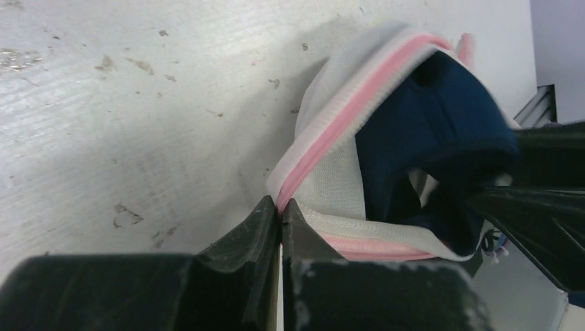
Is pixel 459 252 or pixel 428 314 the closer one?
pixel 428 314

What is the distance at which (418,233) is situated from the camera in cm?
17.8

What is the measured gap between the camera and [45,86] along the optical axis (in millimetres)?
126

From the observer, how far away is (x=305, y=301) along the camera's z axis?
0.03m

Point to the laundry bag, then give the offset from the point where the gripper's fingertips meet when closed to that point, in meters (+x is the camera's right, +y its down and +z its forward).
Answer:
(336, 172), offset (0.031, -0.015, 0.020)

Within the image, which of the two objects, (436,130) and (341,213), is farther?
(341,213)

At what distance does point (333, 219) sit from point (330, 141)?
1.90 inches

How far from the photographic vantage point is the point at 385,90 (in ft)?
0.45

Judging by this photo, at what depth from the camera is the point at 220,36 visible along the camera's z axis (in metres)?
0.17

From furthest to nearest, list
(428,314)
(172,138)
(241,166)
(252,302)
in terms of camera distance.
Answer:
1. (241,166)
2. (172,138)
3. (252,302)
4. (428,314)

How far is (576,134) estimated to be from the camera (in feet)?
0.51

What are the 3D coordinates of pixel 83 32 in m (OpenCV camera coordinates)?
(-0.093, -0.062, 0.132)

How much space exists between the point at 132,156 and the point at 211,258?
97 mm

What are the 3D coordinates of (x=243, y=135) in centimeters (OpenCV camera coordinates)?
(-2.9, -2.1, 18.2)

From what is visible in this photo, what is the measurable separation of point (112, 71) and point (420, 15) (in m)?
0.28

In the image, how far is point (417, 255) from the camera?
178mm

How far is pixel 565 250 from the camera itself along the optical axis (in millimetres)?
156

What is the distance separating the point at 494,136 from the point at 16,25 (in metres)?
0.21
